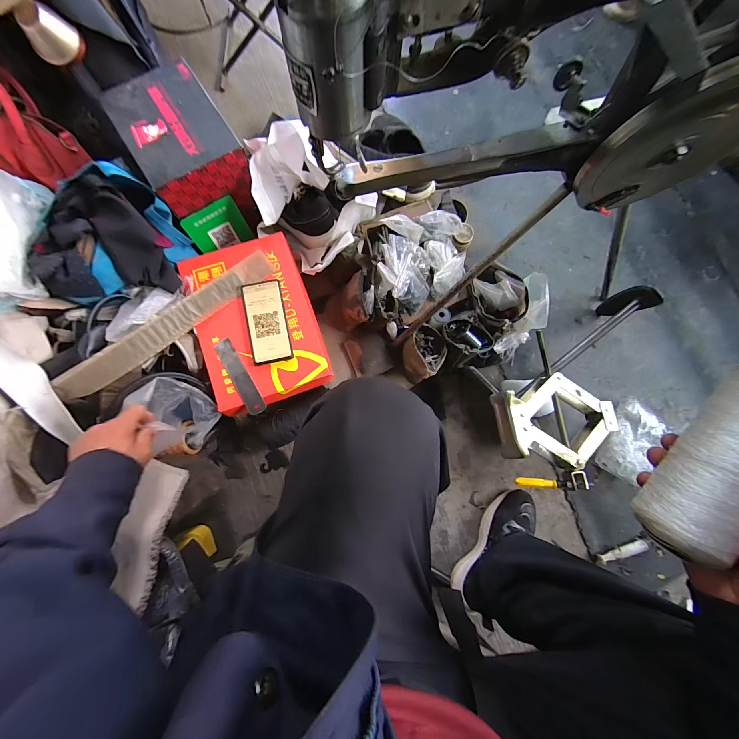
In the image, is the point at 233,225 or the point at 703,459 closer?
the point at 703,459

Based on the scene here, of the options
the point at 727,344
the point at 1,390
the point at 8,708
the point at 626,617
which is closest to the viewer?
the point at 8,708

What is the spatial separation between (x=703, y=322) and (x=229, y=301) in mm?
951

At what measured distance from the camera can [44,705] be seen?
0.629 ft

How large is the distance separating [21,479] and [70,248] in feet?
1.205

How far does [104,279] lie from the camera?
53.3cm

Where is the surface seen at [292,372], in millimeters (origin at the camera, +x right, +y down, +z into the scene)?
(-146, 5, 603)

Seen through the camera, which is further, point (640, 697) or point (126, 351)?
point (126, 351)

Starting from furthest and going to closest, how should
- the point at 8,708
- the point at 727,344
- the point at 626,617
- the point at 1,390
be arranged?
1. the point at 727,344
2. the point at 1,390
3. the point at 626,617
4. the point at 8,708

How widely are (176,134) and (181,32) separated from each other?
0.517 meters

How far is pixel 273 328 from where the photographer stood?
597mm

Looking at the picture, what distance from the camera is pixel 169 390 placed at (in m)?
0.544

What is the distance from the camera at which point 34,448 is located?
522 mm

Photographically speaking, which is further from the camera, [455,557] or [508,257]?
[508,257]

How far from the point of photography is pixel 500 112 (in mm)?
761

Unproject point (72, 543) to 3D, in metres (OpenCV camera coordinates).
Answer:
(-0.291, 0.171, 0.314)

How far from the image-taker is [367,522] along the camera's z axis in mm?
261

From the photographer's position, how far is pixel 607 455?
2.141 feet

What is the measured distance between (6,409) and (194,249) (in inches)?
15.65

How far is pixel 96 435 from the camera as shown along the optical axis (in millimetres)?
399

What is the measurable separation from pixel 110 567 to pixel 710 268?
43.84 inches

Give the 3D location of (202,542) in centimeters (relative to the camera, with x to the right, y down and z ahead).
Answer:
(-25.9, 26.9, 49.8)

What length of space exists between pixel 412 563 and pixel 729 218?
3.050ft
